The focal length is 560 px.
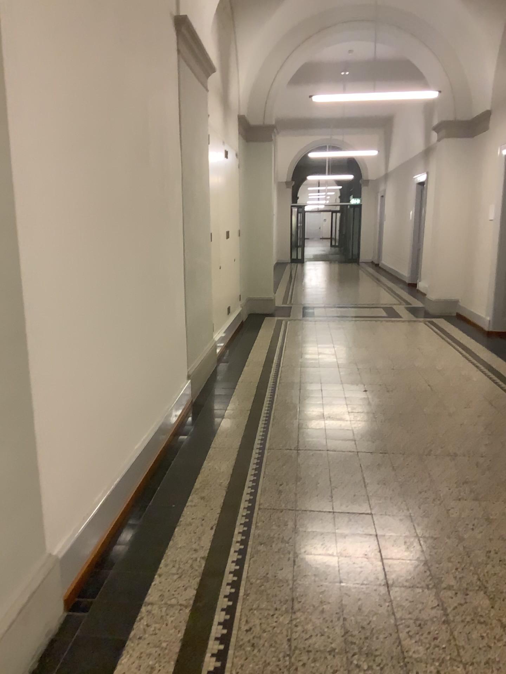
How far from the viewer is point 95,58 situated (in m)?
2.54

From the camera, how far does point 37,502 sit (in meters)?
2.02

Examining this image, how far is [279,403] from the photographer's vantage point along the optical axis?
469 cm

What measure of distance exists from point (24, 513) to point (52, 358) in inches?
22.3

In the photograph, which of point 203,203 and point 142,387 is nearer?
point 142,387

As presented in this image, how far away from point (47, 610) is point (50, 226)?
1418 mm

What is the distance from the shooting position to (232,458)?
12.0 feet

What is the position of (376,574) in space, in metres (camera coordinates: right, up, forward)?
(0.54, -1.06, 2.42)

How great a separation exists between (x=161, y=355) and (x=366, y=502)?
1.73 metres

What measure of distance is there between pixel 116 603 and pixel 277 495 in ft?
3.77

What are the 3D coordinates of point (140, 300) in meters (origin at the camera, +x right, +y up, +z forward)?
(-0.68, 0.18, 3.39)

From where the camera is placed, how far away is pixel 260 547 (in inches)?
104

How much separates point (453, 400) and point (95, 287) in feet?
11.0

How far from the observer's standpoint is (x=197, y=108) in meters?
4.75

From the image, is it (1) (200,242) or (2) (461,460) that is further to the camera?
(1) (200,242)

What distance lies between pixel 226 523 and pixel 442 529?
1078 mm

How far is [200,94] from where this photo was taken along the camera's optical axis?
4852mm

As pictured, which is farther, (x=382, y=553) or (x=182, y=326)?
(x=182, y=326)

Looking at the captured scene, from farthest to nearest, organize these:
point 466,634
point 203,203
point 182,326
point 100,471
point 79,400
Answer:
point 203,203 > point 182,326 > point 100,471 > point 79,400 > point 466,634

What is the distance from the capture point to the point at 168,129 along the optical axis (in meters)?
3.82

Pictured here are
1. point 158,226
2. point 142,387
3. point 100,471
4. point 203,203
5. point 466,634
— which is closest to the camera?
point 466,634

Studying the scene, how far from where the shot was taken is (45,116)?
2.06 meters

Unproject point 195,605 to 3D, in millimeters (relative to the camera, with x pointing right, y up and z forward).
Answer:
(-227, -1103, 2229)
